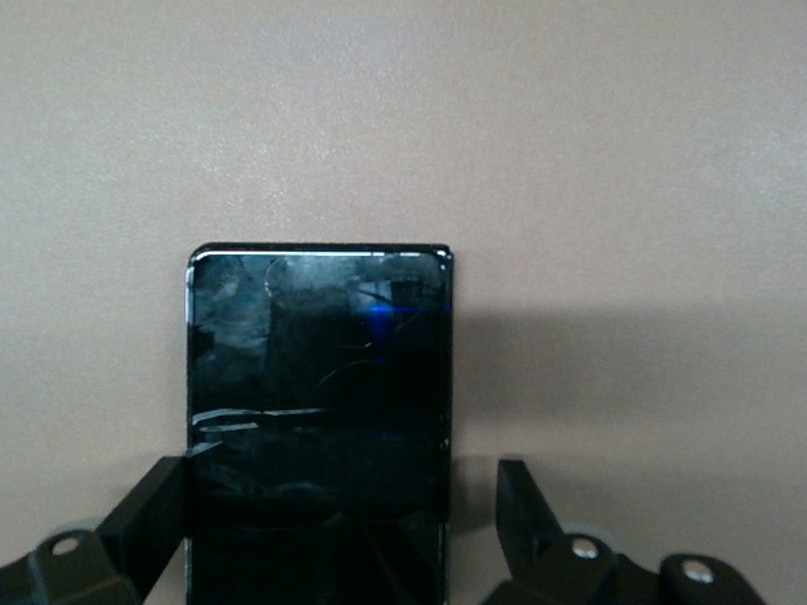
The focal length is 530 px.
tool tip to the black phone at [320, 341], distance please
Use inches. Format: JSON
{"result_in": 2}
